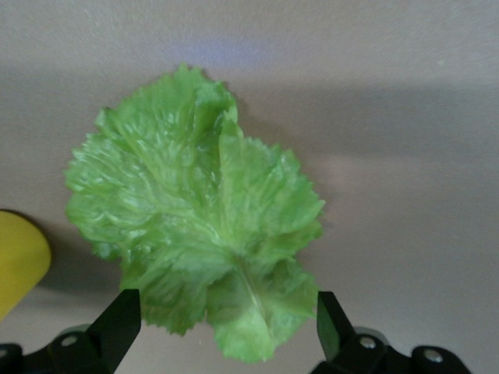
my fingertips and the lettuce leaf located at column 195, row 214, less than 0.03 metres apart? Nope.
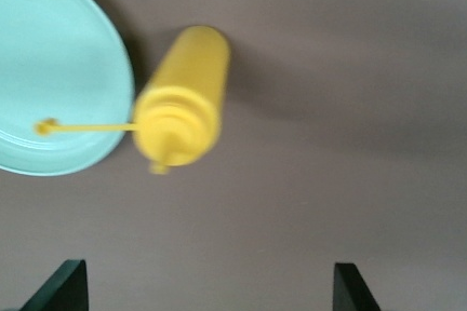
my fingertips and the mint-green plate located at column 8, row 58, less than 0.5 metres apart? Yep.
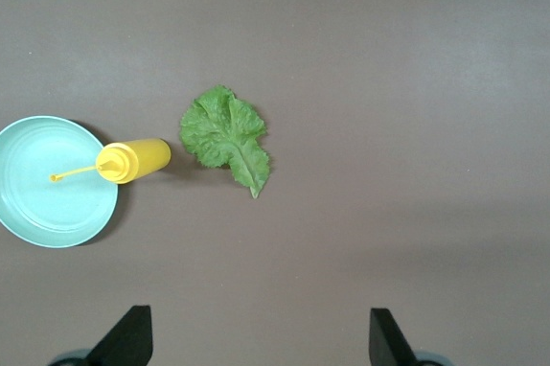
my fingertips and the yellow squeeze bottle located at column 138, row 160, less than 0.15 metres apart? Nope.
